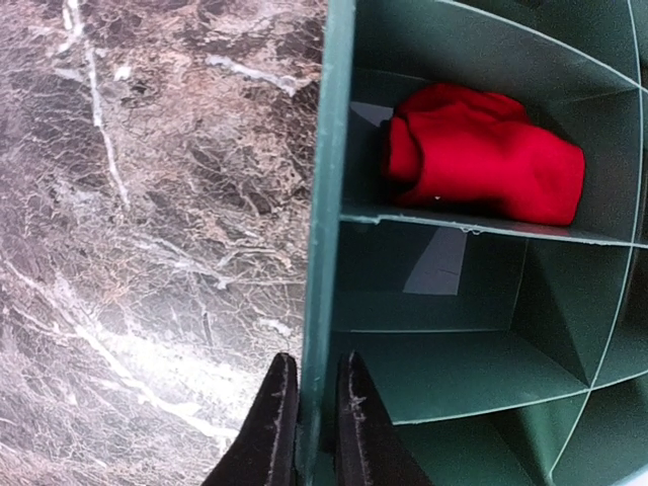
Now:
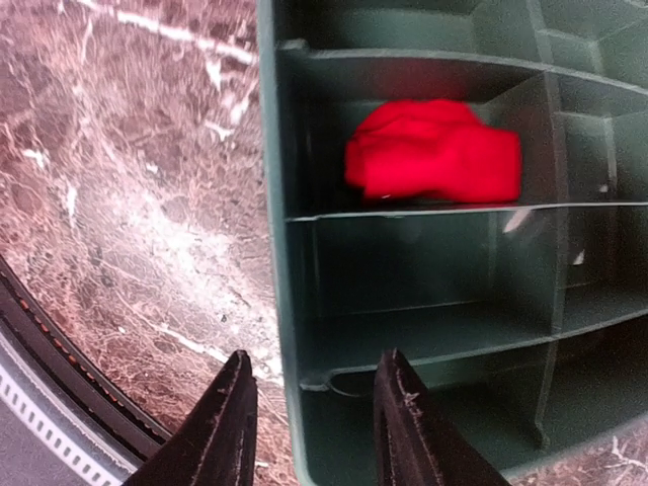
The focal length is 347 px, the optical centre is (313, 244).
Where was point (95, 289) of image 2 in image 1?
out of view
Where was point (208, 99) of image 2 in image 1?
out of view
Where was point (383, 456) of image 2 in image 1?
on the gripper
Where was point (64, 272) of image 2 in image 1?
out of view
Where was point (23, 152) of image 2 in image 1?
out of view
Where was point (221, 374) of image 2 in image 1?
on the gripper
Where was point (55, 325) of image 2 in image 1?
out of view
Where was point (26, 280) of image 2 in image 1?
out of view
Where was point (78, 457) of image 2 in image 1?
out of view
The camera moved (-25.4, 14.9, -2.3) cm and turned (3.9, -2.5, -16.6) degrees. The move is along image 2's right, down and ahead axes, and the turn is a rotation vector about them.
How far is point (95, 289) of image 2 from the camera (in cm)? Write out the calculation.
Match in image 1: out of view, so can't triangulate
Depth ≈ 19.4 cm
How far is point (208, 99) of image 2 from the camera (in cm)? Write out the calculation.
Match in image 1: out of view, so can't triangulate
Depth ≈ 18.0 cm
